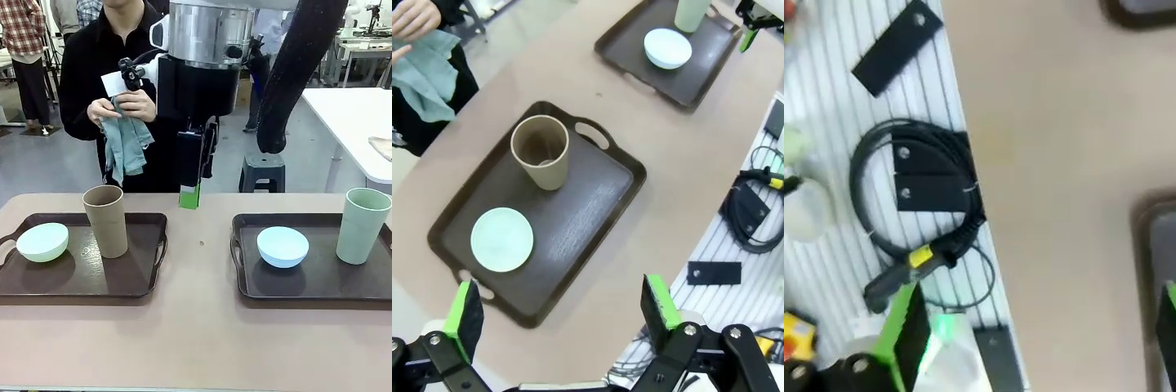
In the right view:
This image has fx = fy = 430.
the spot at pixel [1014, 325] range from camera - 0.52 meters
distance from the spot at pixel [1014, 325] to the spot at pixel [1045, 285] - 0.07 meters
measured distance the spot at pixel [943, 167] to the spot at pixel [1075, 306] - 0.27 meters
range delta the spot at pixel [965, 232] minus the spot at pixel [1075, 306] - 0.14 meters
